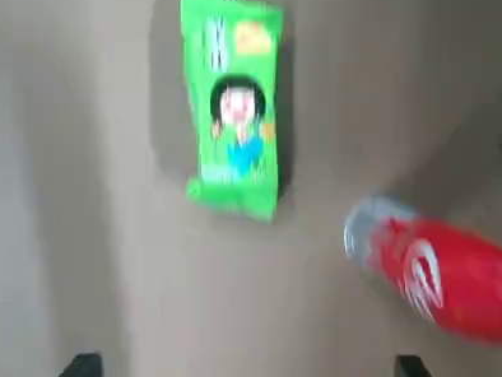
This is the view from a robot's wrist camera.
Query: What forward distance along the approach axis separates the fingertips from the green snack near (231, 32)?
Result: Still 5.5 in.
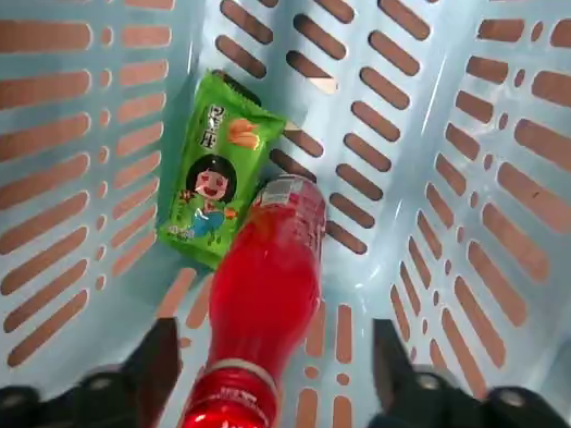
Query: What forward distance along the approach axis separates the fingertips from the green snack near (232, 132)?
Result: Still 4.3 in.
